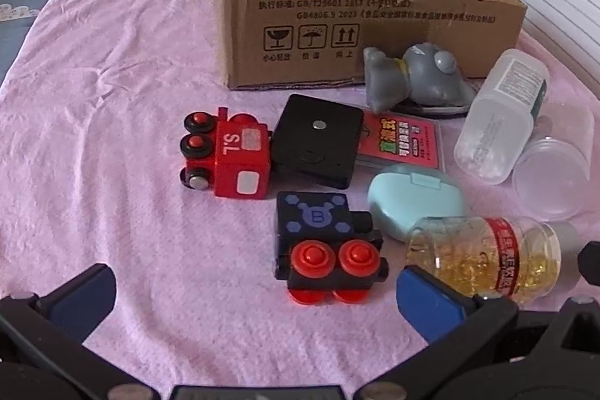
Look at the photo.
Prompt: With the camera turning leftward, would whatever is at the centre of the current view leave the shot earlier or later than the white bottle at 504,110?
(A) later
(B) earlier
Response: A

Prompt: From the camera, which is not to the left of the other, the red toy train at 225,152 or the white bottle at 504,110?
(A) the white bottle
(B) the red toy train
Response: A

